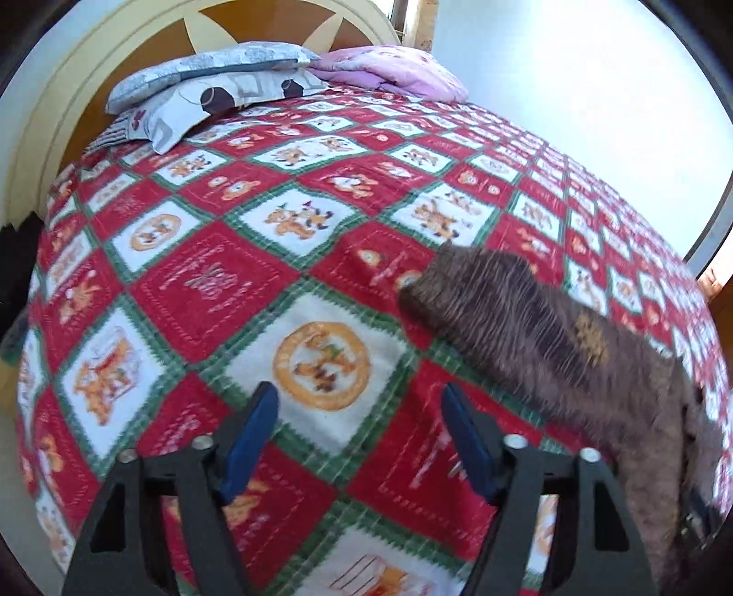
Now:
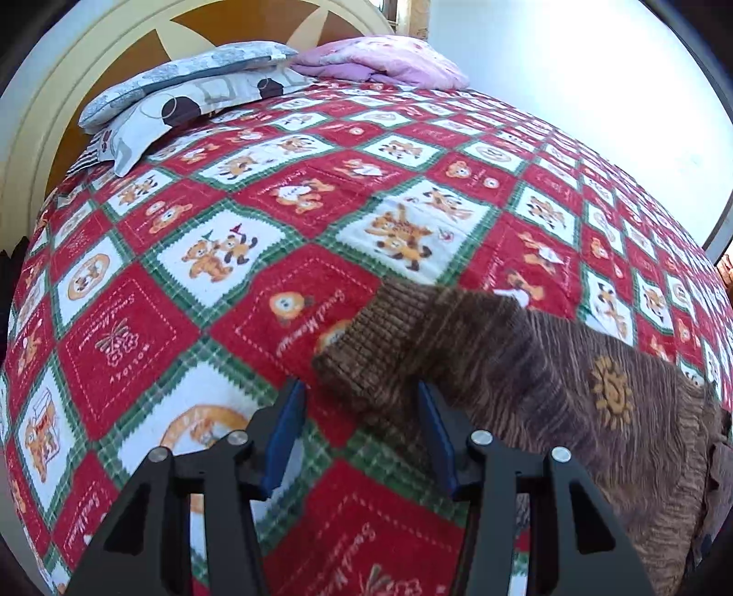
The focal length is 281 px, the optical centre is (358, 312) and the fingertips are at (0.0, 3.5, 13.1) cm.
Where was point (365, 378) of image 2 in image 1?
[438, 301]
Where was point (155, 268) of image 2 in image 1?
[240, 226]
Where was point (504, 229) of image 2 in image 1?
[506, 224]
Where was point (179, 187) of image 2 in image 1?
[237, 167]
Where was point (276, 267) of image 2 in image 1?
[355, 232]
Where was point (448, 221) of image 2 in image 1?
[467, 215]
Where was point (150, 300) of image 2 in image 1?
[242, 249]
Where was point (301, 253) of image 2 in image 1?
[369, 225]
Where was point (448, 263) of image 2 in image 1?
[471, 243]
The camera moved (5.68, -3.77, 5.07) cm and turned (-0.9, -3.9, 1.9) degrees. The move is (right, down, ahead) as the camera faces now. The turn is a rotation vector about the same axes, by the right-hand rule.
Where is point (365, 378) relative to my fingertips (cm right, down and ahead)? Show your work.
Match in image 1: (438, 301)
Lens distortion: small
Without the rotation = (438, 301) rotated by (0.9, 3.9, -1.9) degrees = (459, 293)
Parallax in x = 459 - 365 = 94 px
Pixels from centre = 459 - 358 = 101 px
Depth = (focal length × move right - pixels from centre × move ahead) / parallax = (281 × 5.68 - 101 × 5.07) / 94 = (1596.08 - 512.07) / 94 = 1084.01 / 94 = 11.5 cm
Right of the camera = (x - centre x) × depth / focal length = (365 - 358) × 11.5 / 281 = 0.3 cm
Down from the camera = (y - centre y) × depth / focal length = (378 - 312) × 11.5 / 281 = 2.7 cm
From the fingertips = (right, down, depth) - fingertips = (0.3, 2.7, 11.5) - (0.0, 3.5, 13.1) = (0.3, -0.8, -1.6) cm
Is that point where the fingertips would close? maybe
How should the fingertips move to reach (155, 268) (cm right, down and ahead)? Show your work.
Match in image 1: (240, 226)
Lens distortion: too large to triangulate
Estimated depth ≈ 15.3 cm
Right of the camera ≈ -13.8 cm
Down from the camera ≈ -3.0 cm
From the fingertips = (right, down, depth) - fingertips = (-13.8, -3.0, 15.3) - (0.0, 3.5, 13.1) = (-13.8, -6.5, 2.2) cm
Is that point where the fingertips would close? no
